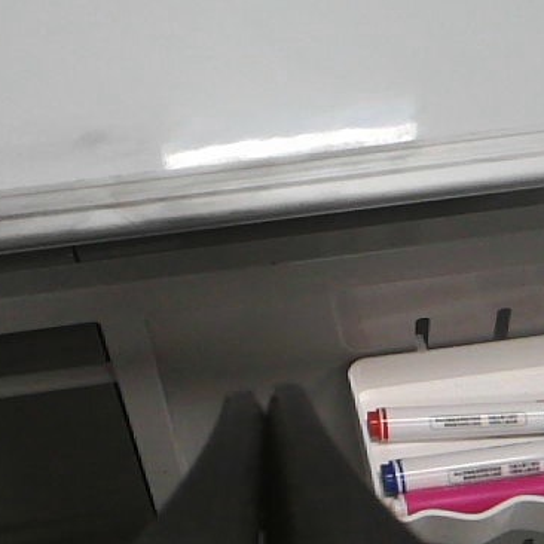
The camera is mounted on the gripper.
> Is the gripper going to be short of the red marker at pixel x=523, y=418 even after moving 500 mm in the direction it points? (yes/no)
no
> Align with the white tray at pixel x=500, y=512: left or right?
Right for the white tray at pixel x=500, y=512.
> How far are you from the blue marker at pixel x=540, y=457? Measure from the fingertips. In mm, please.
Close to 256 mm.
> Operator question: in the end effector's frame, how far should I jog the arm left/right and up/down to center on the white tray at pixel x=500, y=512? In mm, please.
Aligning the claw with the white tray at pixel x=500, y=512 in the gripper's frame takes 99 mm to the right and 144 mm down.
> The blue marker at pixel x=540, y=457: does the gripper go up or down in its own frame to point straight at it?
In the gripper frame, the vertical direction toward the blue marker at pixel x=540, y=457 is down.
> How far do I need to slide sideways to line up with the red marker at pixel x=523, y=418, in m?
Roughly 0.124 m to the right for the red marker at pixel x=523, y=418.
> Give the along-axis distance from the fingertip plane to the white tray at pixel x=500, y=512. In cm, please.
Something like 15.1 cm.
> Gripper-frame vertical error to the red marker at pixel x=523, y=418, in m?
The gripper's vertical error to the red marker at pixel x=523, y=418, expressed in its own frame, is 0.130 m down.
